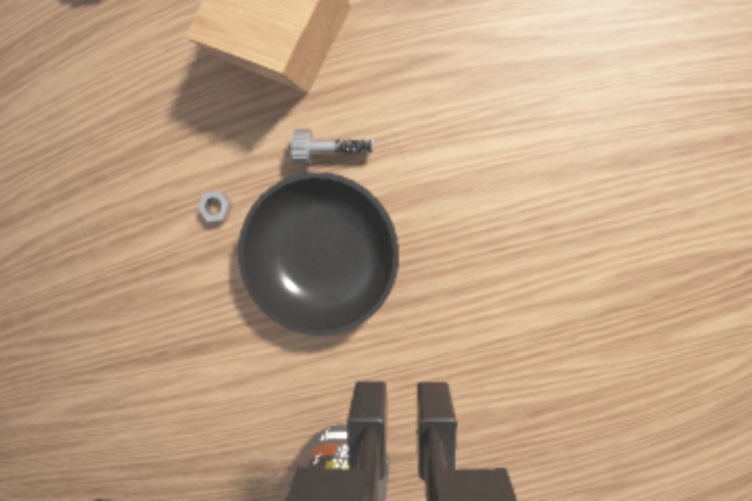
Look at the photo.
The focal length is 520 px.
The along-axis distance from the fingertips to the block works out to 8.8 centimetres.
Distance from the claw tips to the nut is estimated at 18.4 centimetres.
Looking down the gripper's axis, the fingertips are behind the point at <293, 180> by 11.7 centimetres.
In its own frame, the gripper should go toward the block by 5.8 centimetres to the left and 14.4 centimetres up.
